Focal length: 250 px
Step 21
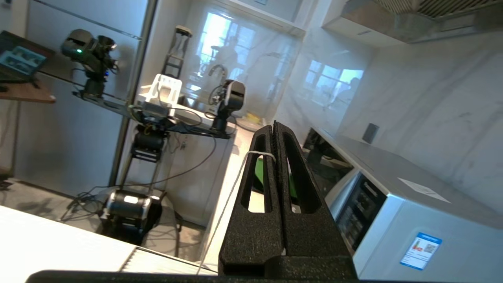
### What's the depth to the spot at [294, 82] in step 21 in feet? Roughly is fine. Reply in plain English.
5 feet.

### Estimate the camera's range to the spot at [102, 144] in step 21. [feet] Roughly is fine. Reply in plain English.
Close to 5 feet.

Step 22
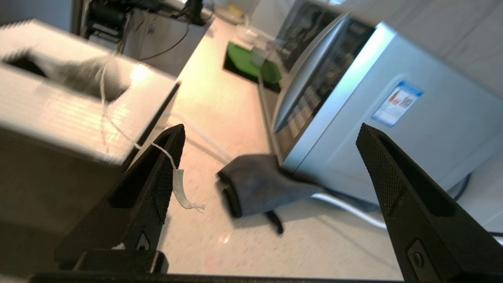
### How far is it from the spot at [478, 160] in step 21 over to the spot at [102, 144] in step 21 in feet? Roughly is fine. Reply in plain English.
About 6 feet, straight-line.

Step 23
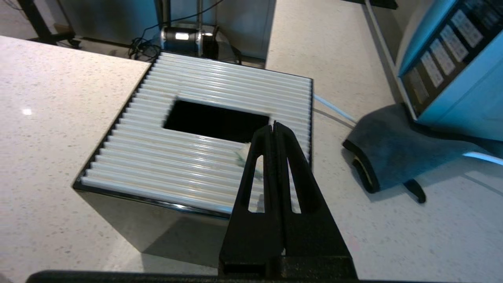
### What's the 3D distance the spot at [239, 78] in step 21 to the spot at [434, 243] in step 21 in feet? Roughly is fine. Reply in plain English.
They're about 6 feet apart.

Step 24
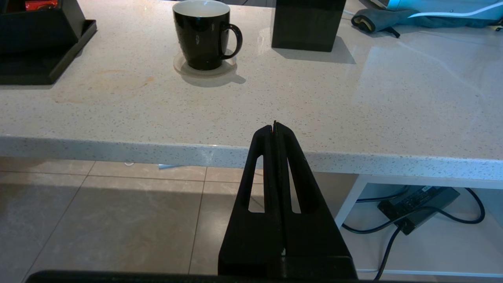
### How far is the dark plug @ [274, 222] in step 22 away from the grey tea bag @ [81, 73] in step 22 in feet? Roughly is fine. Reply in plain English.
Around 1 foot.

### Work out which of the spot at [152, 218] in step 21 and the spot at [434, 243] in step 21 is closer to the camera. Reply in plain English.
The spot at [434, 243] in step 21 sits closer.

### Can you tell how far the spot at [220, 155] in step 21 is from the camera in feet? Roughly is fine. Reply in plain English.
That's 5 feet.

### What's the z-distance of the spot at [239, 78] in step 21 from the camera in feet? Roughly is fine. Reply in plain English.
It's 6 feet away.

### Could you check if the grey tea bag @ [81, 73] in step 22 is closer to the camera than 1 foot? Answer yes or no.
Yes.

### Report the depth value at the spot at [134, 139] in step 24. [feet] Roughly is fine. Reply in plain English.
1 foot from the camera.

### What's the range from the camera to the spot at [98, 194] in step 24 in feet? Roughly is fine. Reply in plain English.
It's 4 feet away.

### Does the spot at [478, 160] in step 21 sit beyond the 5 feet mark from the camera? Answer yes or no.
No.

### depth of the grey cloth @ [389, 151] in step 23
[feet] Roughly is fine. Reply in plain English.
It's about 1 foot away.

